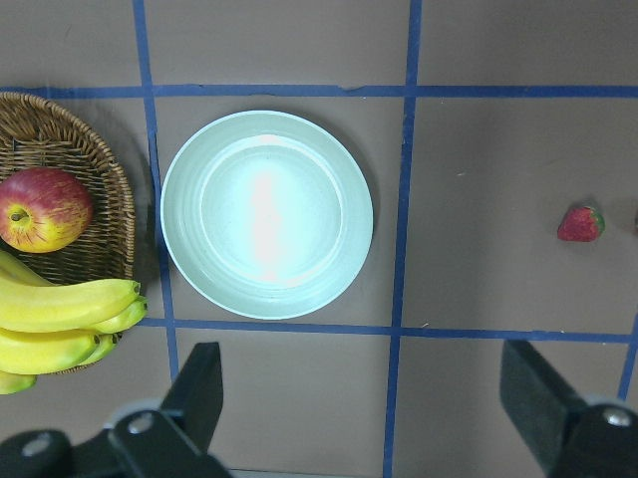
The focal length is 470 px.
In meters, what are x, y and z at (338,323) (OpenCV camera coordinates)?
(0.012, 0.089, 0.484)

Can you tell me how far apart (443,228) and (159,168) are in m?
0.279

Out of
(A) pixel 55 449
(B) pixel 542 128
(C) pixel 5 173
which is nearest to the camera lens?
(A) pixel 55 449

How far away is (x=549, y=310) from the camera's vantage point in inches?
18.28

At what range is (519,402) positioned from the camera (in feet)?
0.428

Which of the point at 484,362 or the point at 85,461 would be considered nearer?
the point at 85,461

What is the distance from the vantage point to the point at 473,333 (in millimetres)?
477

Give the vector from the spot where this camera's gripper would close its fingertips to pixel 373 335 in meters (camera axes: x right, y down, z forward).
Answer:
(0.037, 0.063, 0.326)

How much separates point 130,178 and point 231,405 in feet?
0.885

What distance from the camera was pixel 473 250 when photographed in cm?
45.2

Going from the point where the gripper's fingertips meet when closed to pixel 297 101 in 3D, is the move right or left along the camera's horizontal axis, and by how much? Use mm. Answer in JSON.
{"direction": "left", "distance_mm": 38}

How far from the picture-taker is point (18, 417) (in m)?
0.549

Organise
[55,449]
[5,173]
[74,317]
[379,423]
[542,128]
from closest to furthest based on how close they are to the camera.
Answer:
[55,449]
[74,317]
[542,128]
[5,173]
[379,423]

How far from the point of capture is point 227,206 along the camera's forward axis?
447mm

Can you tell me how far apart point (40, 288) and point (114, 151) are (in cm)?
14.2

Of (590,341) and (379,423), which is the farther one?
(379,423)

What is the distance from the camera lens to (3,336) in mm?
411

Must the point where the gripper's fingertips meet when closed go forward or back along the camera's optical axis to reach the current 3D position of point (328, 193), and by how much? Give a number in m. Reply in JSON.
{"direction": "forward", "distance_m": 0.276}

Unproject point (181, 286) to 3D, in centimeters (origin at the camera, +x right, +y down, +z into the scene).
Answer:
(-15.0, 5.1, 48.3)

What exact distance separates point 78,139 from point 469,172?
0.361m

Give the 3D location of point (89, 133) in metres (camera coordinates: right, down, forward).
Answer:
(-0.208, -0.090, 0.406)

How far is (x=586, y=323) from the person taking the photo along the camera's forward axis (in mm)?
466

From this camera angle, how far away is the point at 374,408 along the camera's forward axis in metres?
0.512

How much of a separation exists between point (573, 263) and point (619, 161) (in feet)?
0.333

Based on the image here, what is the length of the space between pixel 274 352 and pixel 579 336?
1.029 feet

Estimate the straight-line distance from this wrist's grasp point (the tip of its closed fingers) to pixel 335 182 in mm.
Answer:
285

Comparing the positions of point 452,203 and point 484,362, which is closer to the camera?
point 452,203
